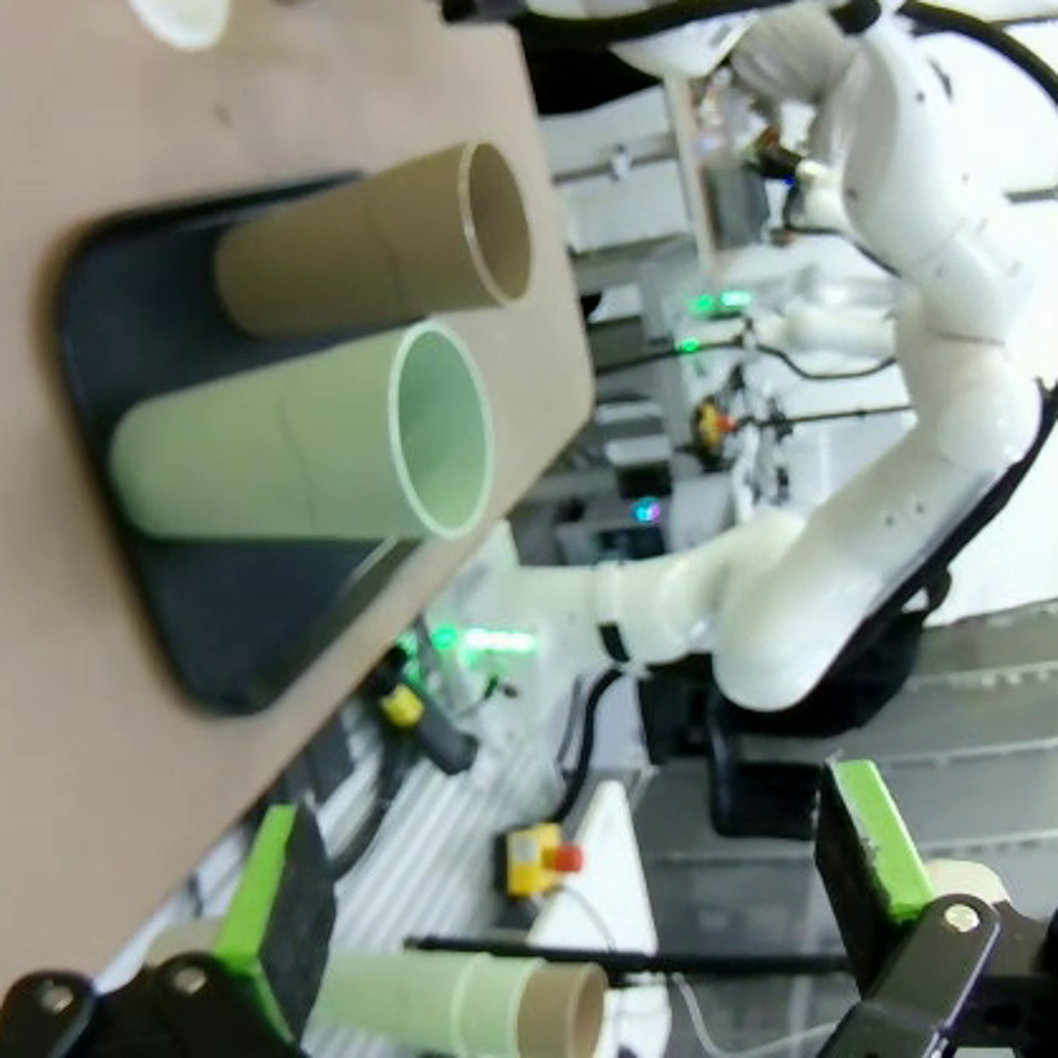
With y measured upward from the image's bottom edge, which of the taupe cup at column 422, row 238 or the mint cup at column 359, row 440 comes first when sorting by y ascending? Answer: the mint cup
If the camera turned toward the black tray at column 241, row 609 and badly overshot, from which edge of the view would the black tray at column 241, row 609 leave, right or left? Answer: right
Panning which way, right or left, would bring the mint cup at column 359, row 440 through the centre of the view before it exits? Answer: left
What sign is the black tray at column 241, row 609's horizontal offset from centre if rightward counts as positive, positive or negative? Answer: negative
